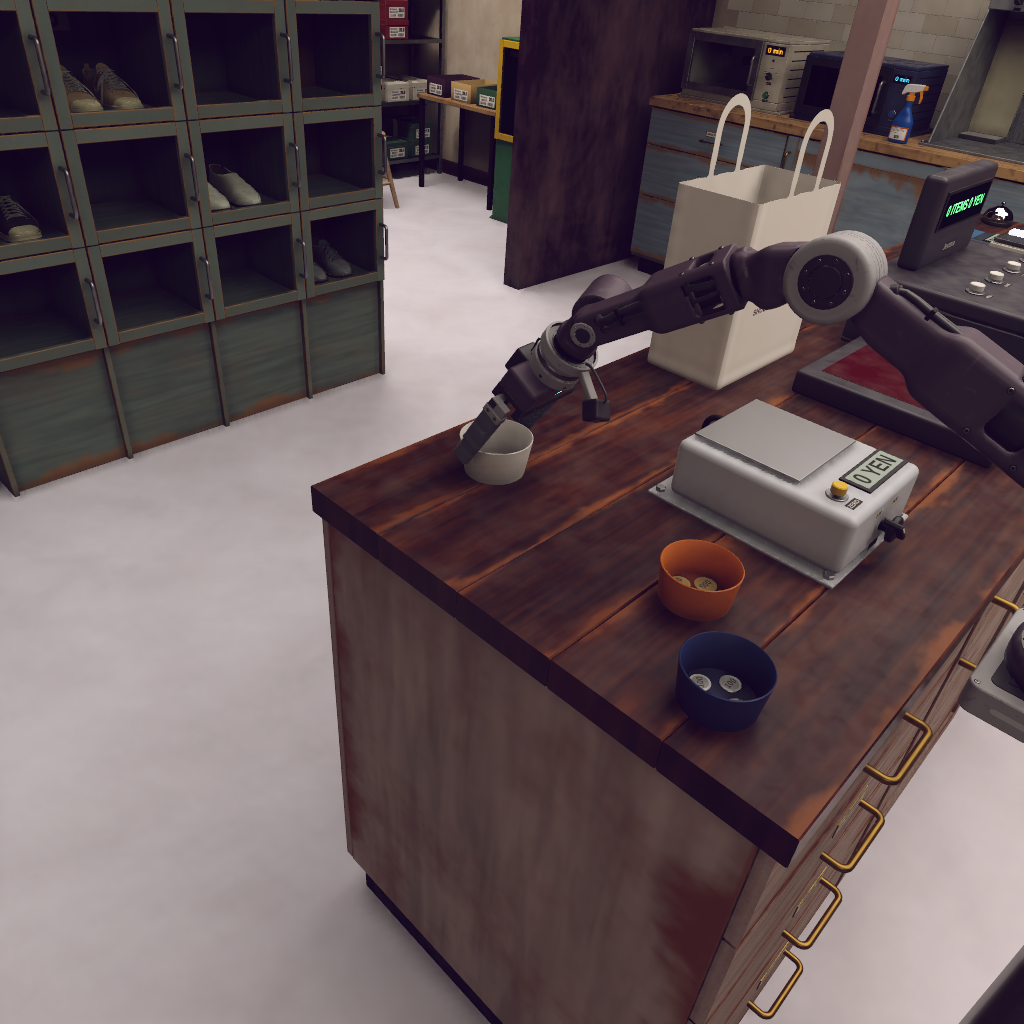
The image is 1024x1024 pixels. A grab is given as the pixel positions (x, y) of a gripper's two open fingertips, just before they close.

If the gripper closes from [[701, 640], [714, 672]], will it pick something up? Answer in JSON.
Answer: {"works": true}

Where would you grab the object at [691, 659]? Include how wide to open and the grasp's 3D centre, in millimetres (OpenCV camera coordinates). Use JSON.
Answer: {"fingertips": [[670, 700], [769, 719]], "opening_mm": 90, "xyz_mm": [190, 181, 744]}

